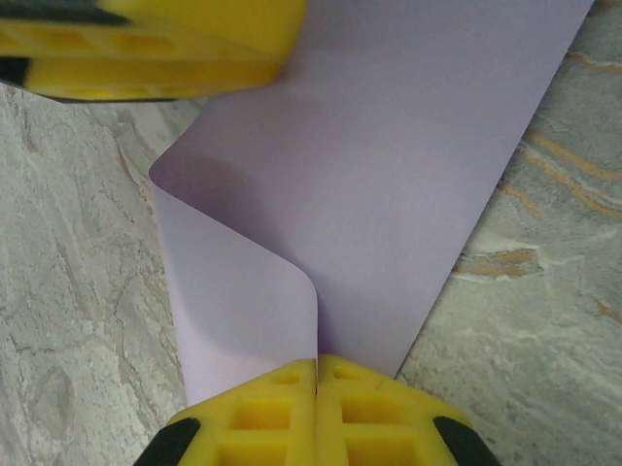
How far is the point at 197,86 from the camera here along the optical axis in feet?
0.32

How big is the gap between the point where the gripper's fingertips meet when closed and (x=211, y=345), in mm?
39

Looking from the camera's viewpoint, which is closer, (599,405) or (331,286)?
(599,405)

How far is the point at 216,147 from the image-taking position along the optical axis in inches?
4.89

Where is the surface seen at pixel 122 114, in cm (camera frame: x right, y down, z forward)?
(-8.0, -5.0, 15.9)

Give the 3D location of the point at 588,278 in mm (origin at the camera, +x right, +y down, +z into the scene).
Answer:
(52, 8, 71)

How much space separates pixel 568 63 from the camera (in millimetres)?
76

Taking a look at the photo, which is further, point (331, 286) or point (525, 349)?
point (331, 286)

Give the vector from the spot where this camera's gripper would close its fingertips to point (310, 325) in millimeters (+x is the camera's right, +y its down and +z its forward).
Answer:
(-2, -11, 5)

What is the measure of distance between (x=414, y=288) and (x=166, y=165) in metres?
0.10

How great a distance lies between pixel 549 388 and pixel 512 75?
0.06 metres

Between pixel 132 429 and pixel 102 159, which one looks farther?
pixel 102 159

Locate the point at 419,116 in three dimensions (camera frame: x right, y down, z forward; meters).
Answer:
(0.025, -0.028, 0.089)

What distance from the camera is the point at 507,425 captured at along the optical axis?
7.5 centimetres

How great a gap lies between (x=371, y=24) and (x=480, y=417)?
0.315 ft

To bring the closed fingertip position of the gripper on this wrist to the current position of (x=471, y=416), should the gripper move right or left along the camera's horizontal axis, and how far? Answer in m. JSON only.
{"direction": "right", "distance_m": 0.032}

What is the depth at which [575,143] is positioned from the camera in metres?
0.07

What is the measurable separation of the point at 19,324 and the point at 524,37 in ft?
0.78

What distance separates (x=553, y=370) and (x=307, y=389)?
0.155ft

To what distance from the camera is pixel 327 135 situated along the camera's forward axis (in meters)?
0.10

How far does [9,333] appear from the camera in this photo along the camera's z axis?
194mm

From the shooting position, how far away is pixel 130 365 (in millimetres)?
139

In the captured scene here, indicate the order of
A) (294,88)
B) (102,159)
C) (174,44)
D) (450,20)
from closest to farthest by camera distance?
(174,44) → (450,20) → (294,88) → (102,159)

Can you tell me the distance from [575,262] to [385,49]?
6.5cm

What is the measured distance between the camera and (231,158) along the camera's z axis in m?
0.12

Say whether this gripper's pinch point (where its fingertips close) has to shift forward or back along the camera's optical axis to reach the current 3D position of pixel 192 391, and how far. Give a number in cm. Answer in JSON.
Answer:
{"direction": "forward", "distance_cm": 2.6}

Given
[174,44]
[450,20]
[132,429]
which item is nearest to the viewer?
[174,44]
